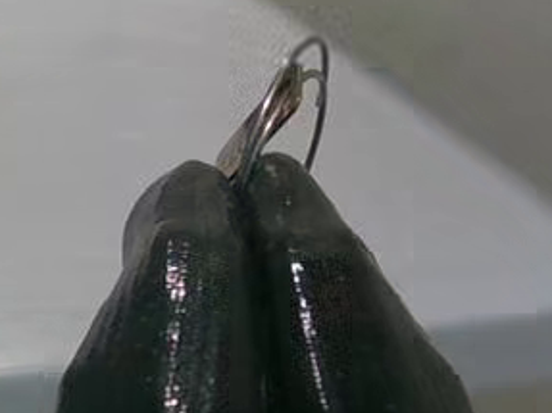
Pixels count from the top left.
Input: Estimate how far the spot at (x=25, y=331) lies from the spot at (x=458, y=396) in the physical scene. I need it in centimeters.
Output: They're about 22.5 centimeters apart.
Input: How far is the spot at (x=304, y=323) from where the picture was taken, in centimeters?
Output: It's 6.9 centimeters away.
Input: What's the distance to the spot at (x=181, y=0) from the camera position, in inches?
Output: The depth is 30.5 inches.
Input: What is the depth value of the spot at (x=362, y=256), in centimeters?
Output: It's about 7.6 centimeters away.
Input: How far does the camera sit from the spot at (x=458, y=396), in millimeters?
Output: 69 millimeters.
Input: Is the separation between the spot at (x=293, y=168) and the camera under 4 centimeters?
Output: No
